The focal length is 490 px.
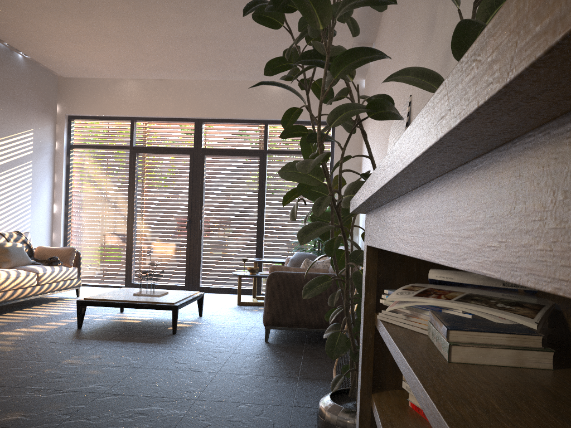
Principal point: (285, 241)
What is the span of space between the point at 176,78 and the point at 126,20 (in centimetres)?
211

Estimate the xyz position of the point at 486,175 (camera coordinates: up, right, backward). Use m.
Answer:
(0.05, 0.15, -0.37)

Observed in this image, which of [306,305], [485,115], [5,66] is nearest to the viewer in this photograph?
[485,115]

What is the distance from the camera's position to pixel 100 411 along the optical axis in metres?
2.81

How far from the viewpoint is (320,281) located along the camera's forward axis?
6.04 feet

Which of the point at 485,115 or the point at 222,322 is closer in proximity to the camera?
the point at 485,115

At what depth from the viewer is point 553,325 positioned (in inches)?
42.0

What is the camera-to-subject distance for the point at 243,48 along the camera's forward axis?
639 cm

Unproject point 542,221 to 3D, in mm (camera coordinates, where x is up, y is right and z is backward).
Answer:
(11, 142, -273)

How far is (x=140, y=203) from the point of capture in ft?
27.7

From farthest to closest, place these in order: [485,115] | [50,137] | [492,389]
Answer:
[50,137] → [492,389] → [485,115]

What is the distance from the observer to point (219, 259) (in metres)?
8.34

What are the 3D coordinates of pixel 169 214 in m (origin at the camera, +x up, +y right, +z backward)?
(0.45, -1.98, -8.40)

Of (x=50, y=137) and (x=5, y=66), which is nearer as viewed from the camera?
(x=5, y=66)

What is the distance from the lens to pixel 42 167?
799 cm

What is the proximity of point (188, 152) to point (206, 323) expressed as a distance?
3.70 metres

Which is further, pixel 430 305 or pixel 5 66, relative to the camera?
pixel 5 66

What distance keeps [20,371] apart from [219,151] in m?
5.40

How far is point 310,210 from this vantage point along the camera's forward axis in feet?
7.16

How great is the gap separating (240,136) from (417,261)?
717 cm

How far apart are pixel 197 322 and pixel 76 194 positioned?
14.1 ft

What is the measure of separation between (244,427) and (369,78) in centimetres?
565

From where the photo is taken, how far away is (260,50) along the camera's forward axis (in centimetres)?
645
